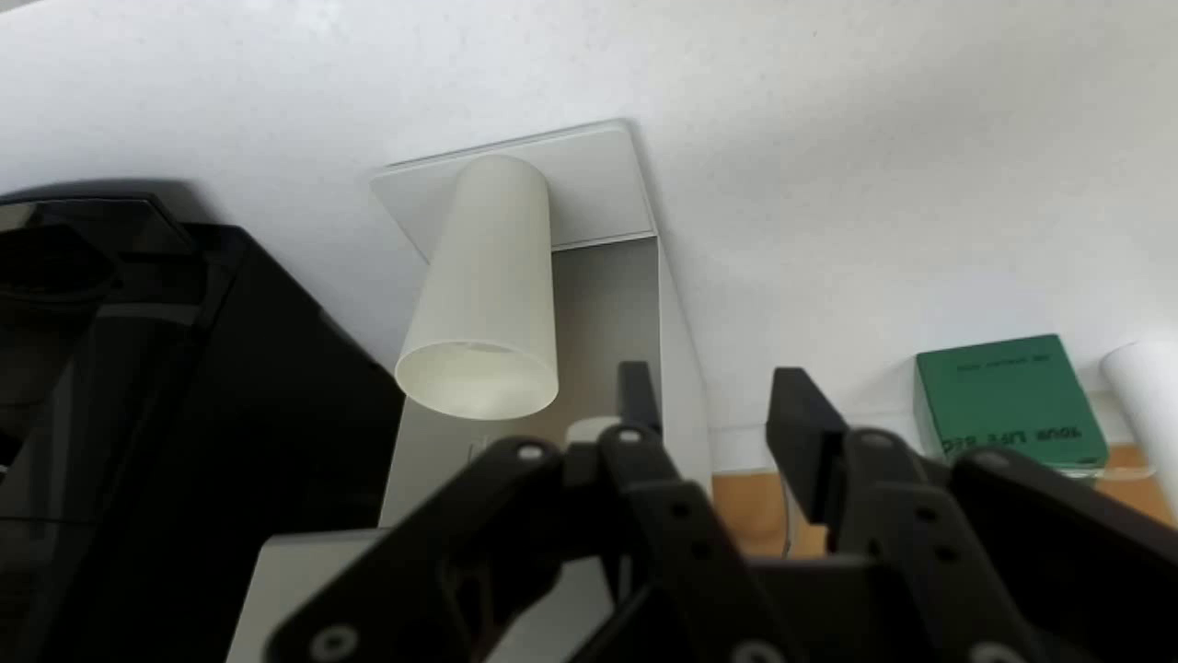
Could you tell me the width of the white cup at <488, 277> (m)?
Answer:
0.074 meters
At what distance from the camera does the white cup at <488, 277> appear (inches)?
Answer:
14.3 inches
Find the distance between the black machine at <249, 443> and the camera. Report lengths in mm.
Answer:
495 millimeters
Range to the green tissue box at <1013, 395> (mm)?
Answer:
570 millimeters
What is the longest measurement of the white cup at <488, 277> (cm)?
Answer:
16.3 centimeters
